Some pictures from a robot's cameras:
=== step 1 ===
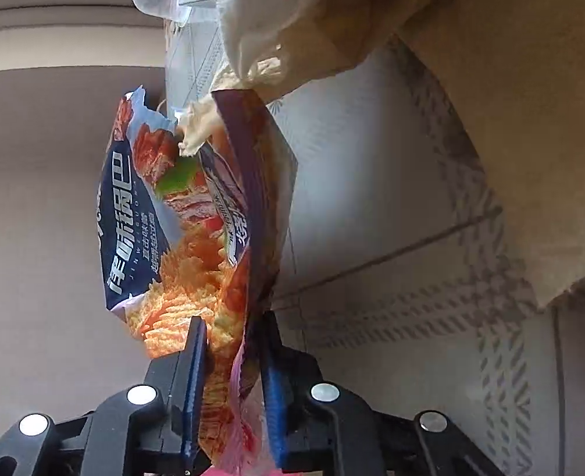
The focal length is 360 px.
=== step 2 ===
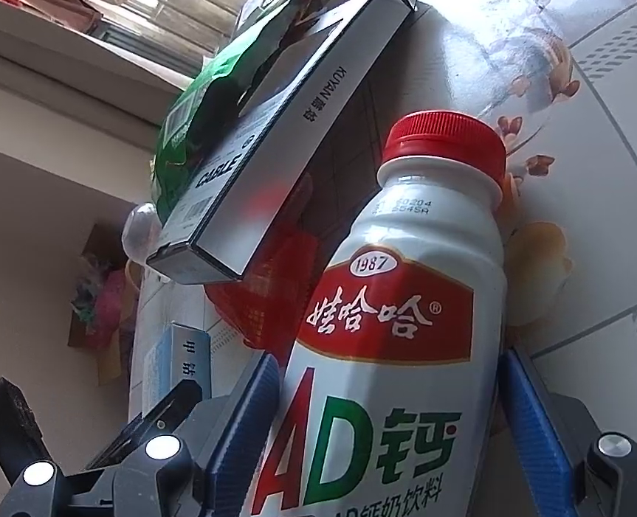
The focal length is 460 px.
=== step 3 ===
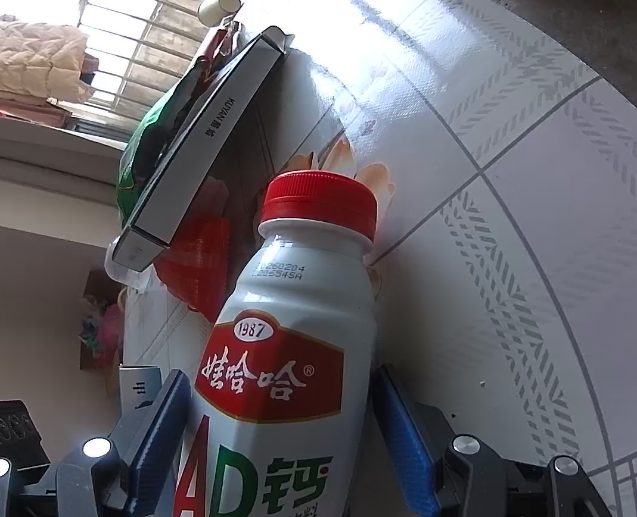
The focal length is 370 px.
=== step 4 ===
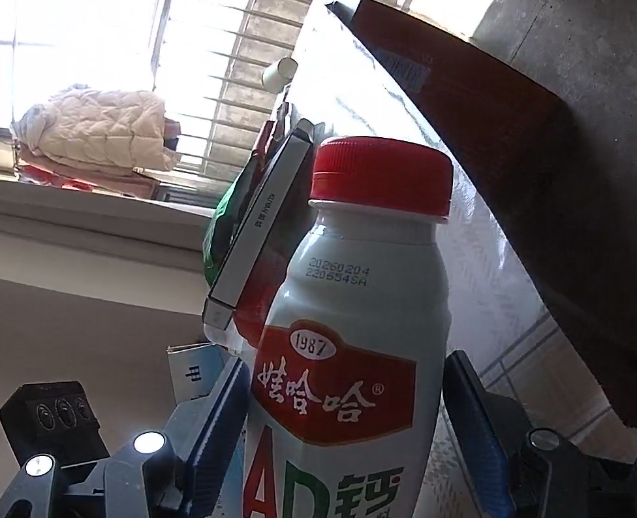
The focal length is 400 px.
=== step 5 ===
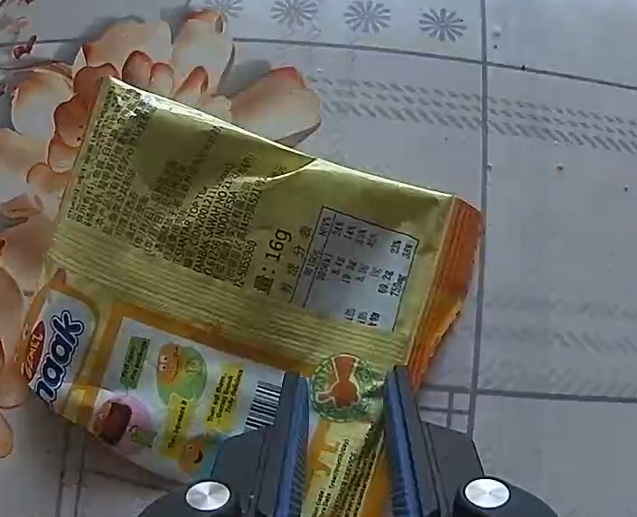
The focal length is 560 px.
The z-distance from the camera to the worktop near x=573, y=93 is 16.2 cm.
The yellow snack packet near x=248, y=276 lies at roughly 13.7 cm from the camera.
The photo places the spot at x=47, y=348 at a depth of 12.6 cm.
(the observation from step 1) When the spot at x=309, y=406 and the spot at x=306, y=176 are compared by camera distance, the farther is the spot at x=306, y=176.
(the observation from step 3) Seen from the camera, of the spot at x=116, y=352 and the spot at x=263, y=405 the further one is the spot at x=116, y=352.
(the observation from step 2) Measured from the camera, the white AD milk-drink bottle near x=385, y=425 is 9.3 cm away.
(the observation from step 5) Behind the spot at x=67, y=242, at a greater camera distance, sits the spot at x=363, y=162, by 2.6 cm.
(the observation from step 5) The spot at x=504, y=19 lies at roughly 17.4 cm from the camera.
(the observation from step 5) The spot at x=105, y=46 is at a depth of 17.8 cm.
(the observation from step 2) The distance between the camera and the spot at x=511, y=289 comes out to 13.3 cm.
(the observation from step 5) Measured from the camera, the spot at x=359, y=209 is 14.0 cm away.
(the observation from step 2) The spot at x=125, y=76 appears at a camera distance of 118.2 cm.
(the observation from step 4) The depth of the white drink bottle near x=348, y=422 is 9.0 cm.
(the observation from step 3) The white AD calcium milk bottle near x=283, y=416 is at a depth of 8.8 cm.
